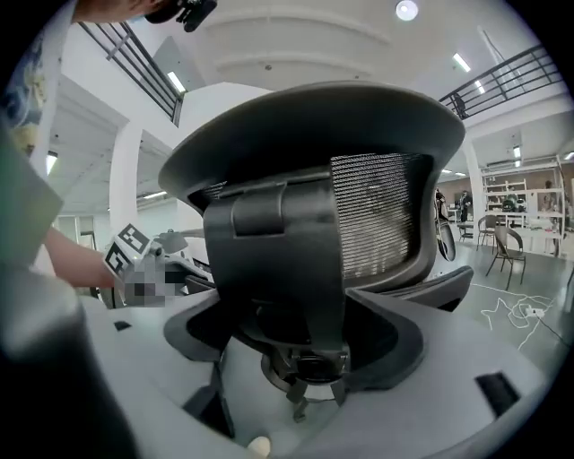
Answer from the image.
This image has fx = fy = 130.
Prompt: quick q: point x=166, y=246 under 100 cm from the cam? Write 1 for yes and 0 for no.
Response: 1

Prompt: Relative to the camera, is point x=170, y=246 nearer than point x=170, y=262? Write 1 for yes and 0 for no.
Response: 0

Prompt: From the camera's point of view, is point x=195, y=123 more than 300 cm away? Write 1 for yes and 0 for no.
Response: 0

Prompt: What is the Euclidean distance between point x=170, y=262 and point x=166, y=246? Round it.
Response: 64 cm

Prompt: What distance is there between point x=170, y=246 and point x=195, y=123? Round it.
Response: 217 cm

